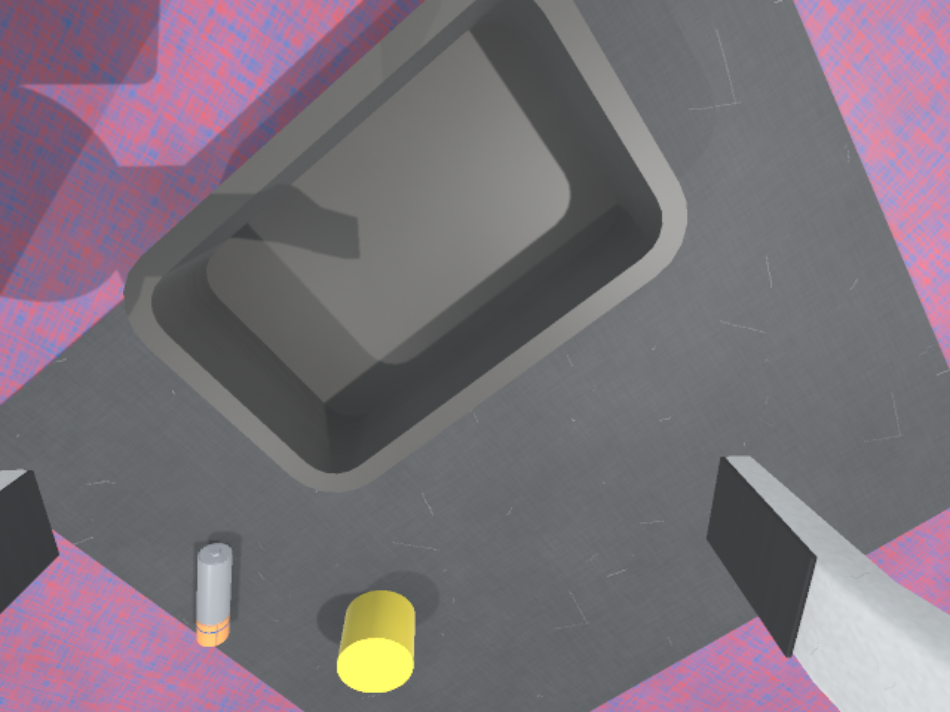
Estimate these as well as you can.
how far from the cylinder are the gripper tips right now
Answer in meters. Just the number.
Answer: 0.203
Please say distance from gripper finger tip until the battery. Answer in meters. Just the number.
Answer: 0.218
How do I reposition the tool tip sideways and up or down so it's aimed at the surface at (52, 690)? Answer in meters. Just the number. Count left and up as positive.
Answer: [0.202, -0.213]
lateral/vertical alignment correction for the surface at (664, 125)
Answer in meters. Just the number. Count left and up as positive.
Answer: [-0.088, 0.059]
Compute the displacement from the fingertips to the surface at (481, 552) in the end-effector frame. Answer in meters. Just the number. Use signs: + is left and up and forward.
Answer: [-0.021, -0.134, 0.152]
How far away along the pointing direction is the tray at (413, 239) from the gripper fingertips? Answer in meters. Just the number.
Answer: 0.143
